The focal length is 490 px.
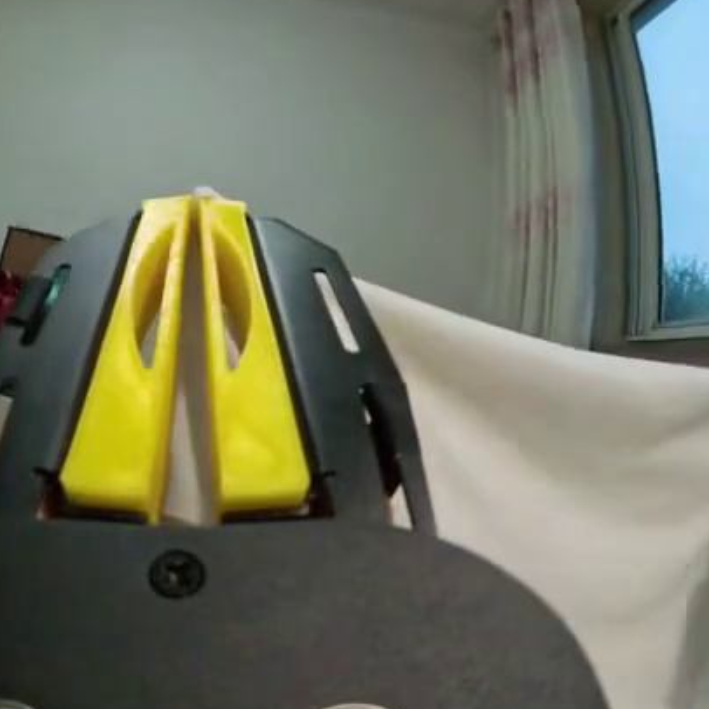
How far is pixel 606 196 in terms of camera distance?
3.343m

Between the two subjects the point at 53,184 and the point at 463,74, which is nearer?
the point at 53,184

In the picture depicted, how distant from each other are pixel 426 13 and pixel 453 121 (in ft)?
3.676

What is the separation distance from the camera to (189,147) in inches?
128.97

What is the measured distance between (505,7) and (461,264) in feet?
7.797

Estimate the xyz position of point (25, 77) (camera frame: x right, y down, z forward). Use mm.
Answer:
(-2475, -2042, 2749)

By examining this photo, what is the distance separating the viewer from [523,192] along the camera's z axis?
12.166 feet

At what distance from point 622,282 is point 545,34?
1914 millimetres

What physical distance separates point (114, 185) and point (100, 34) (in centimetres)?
133.4

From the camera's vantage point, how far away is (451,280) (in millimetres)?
4021

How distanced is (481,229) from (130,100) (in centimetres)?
304.9

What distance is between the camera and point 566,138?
320.6 cm

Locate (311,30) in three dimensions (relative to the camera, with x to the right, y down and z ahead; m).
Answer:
(-0.221, -2.651, 3.533)

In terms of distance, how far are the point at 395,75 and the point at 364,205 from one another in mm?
1209

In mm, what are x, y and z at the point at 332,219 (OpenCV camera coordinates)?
(-146, -1006, 3675)

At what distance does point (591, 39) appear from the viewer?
10.844ft

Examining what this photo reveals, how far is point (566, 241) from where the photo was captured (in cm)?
323.2

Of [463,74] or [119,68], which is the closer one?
[119,68]

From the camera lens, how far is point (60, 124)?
9.543 ft

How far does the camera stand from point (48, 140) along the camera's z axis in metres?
2.893
